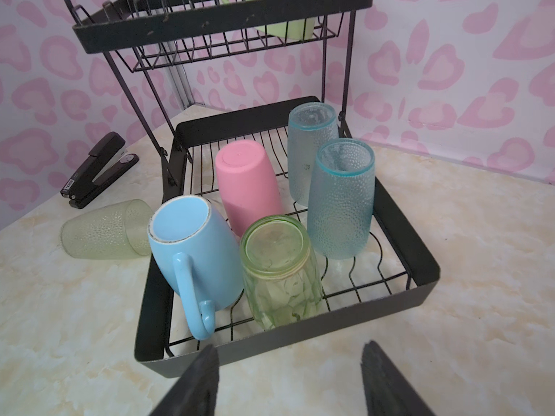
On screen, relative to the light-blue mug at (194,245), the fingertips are lower.
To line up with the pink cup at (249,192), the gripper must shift left.
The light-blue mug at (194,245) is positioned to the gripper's left.
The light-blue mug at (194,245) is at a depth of 21.0cm.
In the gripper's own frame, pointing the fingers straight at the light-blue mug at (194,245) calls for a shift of 7.9cm left and 2.7cm down.
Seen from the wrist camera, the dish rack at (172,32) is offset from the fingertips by 9.6cm left.
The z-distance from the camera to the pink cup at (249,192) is 27.6cm.
